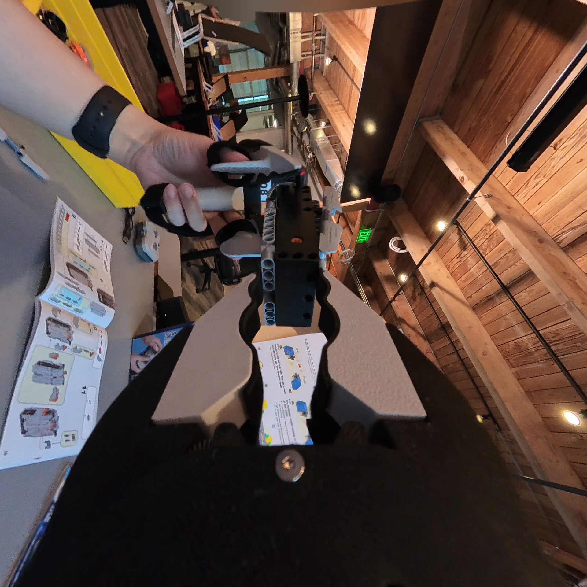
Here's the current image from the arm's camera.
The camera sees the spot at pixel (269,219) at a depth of 0.15 m.
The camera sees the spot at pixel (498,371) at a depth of 2.79 m.
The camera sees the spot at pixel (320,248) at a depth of 0.14 m.
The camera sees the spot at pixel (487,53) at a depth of 2.31 m.
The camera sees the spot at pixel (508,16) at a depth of 2.07 m.
